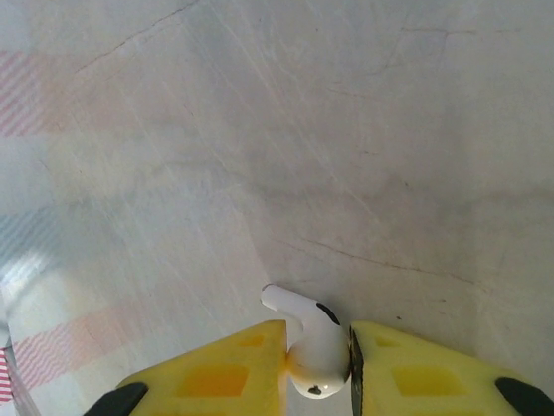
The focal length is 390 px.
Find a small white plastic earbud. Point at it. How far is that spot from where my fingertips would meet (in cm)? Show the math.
Where the fingertips would meet: at (319, 340), depth ~ 9.3 cm
Small white plastic earbud: at (301, 313), depth ~ 9.8 cm
Ahead = object depth - fingertip depth = 9.8 - 9.3 = 0.5 cm
Right of the fingertips ~ -0.4 cm
Down from the fingertips ~ -0.5 cm
Total distance = sqrt(ahead**2 + right**2 + down**2) = sqrt(0.5**2 + (-0.4)**2 + (-0.5)**2) = 0.8 cm
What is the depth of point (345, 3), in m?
0.08
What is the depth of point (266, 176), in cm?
10.2
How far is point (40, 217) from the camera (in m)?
0.25
